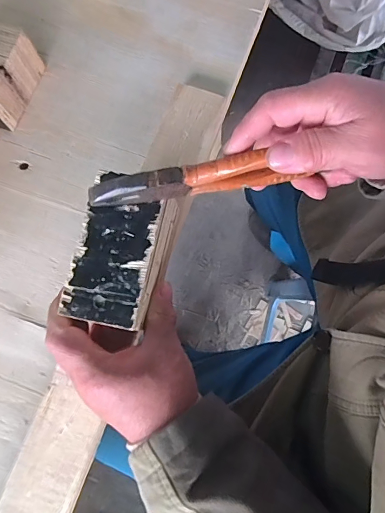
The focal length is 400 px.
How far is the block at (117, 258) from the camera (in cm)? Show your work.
Edge pixels: (173, 199), (130, 333)
Actual size ≈ 12.0 cm
Size in the image = √((173 − 130)² + (333 − 199)²) = 141 px
Distance = focal length × actual size ÷ size in the image = 400 × 12.0 ÷ 141 = 34.0 cm
